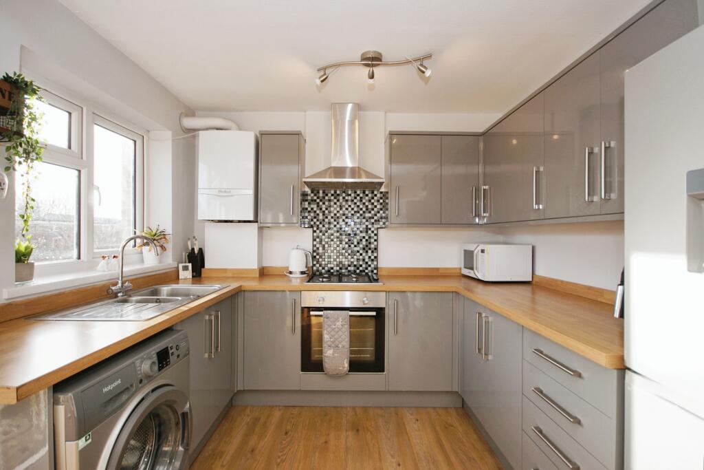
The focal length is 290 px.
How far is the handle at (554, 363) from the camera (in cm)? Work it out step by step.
Edges: (532, 349), (582, 377)
Real size ≈ 21.4 cm
Apparent size = √((582 - 532)² + (377 - 349)²) = 57 px
Depth = focal length × real size / apparent size = 290 × 21.4 / 57 = 108.9 cm
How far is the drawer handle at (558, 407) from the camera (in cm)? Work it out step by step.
Edges: (532, 387), (581, 425)
Real size ≈ 22.5 cm
Apparent size = √((581 - 532)² + (425 - 387)²) = 62 px
Depth = focal length × real size / apparent size = 290 × 22.5 / 62 = 105.2 cm
